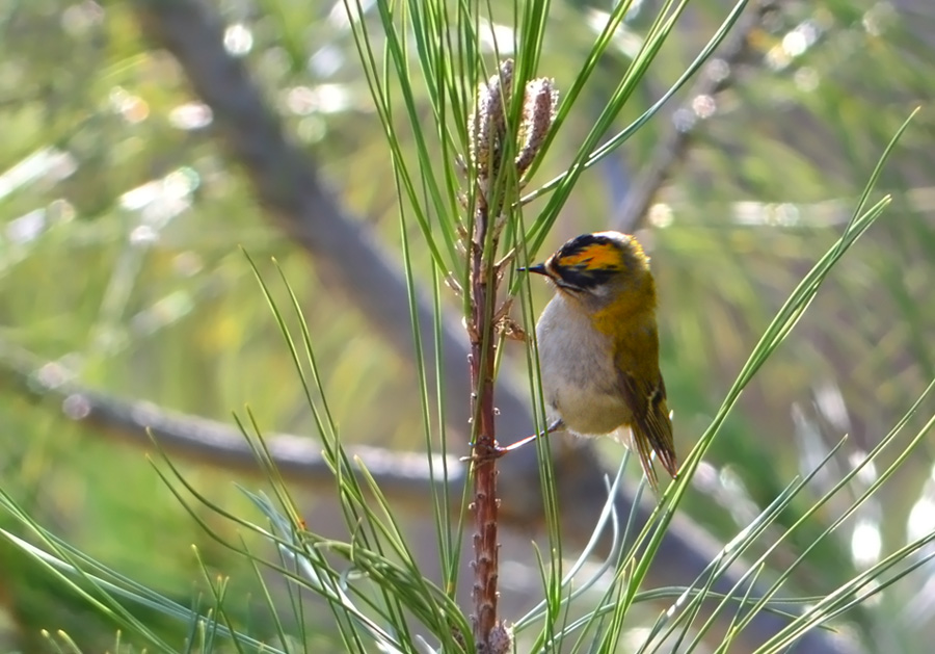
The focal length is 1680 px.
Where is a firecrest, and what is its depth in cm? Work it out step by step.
Location: (606, 346)
Opposite edges: (581, 236), (653, 488)
Apparent size = sqrt((653 - 581)^2 + (488 - 236)^2) = 262 px
True size: about 7.2 cm
Distance = focal length * true size / apparent size = 1680 * 7.2 / 262 = 46.2 cm
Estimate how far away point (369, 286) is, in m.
0.556
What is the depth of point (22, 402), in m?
0.522
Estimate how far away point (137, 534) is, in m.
0.516
